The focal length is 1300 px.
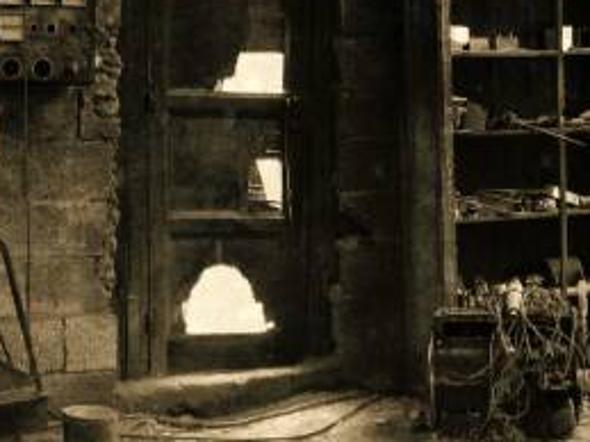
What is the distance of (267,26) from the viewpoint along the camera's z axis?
5.15 m

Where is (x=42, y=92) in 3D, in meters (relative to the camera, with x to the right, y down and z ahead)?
(-0.92, -0.47, 4.69)

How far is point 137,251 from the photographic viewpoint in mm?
4995

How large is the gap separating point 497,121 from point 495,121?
0.04 feet

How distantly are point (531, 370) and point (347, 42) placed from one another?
1499mm

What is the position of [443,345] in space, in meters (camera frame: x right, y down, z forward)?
(0.53, 0.45, 4.70)

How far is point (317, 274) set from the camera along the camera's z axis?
5259 millimetres

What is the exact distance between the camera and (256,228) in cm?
517

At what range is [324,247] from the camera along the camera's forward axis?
5.26 m

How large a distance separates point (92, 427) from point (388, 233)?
60.7 inches

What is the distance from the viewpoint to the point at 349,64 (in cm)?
517

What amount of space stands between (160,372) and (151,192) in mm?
703

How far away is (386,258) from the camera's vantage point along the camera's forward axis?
5269 millimetres

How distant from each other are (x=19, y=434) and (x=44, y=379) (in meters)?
1.10

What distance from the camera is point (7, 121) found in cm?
466

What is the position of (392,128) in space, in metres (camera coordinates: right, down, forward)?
(0.40, -0.37, 5.23)

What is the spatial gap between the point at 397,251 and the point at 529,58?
952mm

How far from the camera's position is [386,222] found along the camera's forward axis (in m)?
5.25
